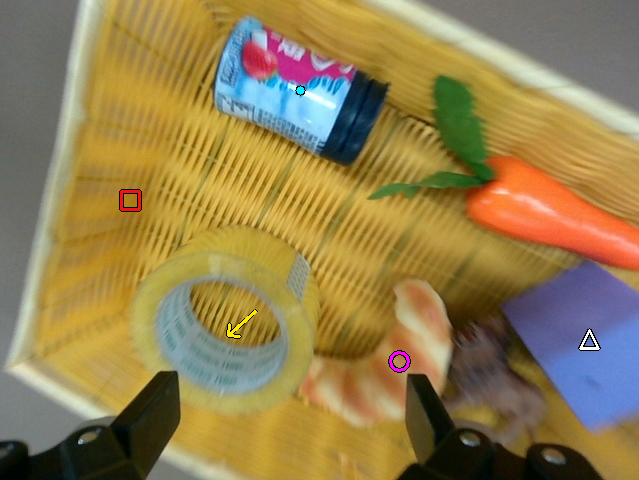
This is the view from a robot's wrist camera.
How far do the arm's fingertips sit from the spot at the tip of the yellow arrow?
The fingertips are 13.8 centimetres from the spot at the tip of the yellow arrow.
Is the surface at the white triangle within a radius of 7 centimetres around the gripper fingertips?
no
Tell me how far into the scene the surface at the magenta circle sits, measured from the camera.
It's about 25.0 centimetres away.
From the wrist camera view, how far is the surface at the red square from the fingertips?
roughly 16.6 centimetres
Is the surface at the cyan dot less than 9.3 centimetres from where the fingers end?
no
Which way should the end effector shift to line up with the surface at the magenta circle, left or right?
That's right.
